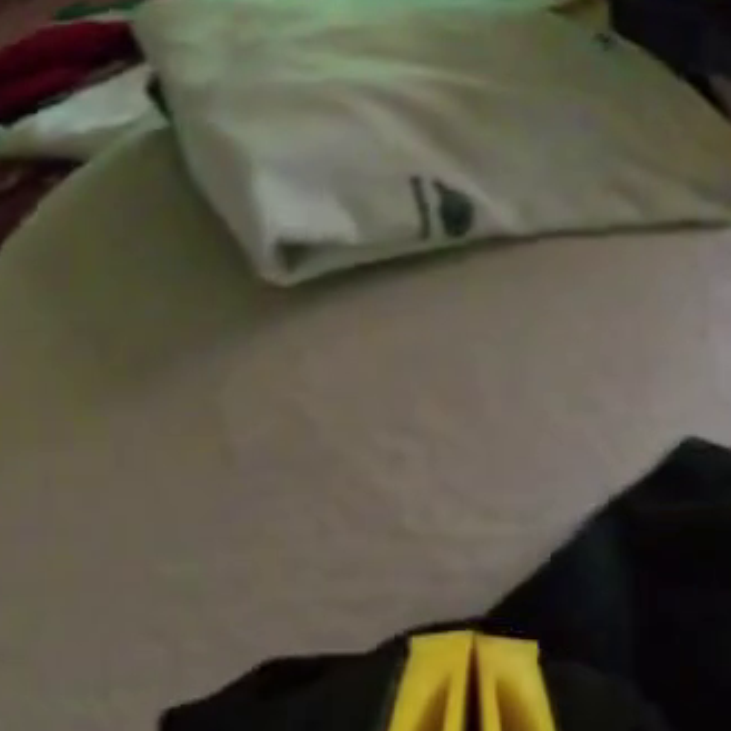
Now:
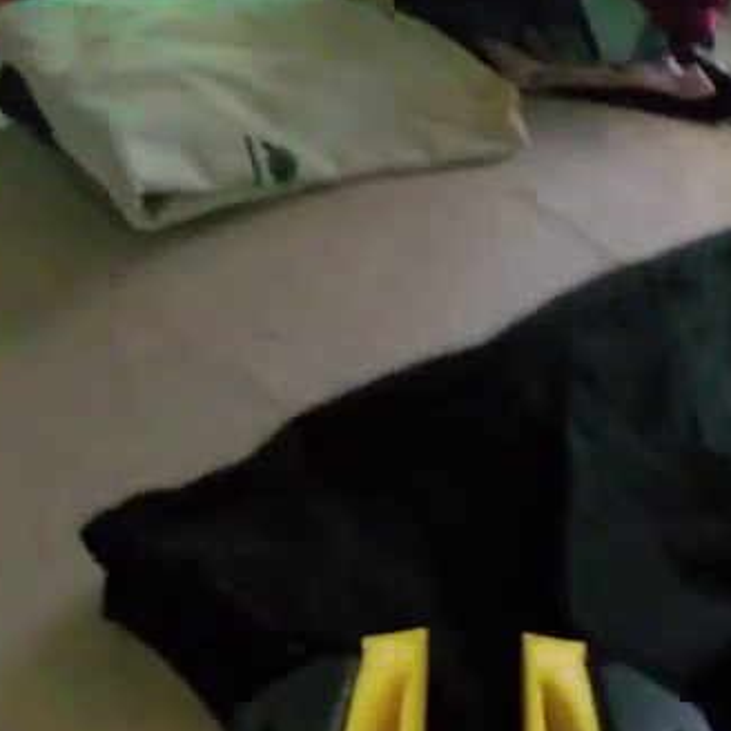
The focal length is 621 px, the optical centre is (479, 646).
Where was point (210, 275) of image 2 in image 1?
[356, 345]
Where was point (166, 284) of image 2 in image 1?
[303, 350]
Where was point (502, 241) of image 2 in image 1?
[716, 336]
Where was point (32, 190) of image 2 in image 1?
[178, 209]
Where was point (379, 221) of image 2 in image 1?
[570, 294]
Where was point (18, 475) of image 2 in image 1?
[100, 577]
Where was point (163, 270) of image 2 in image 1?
[303, 332]
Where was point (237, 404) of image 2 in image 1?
[359, 530]
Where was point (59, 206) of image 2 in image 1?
[203, 232]
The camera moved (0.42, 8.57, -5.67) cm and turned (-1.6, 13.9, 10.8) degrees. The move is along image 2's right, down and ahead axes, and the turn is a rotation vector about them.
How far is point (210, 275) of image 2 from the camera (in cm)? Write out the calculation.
Same point in image 1: (356, 345)
Lens distortion: too large to triangulate
Depth by eye ~ 32.5 cm
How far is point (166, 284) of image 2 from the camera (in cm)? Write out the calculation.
Same point in image 1: (303, 350)
Lens distortion: too large to triangulate
Depth by eye ~ 31.5 cm
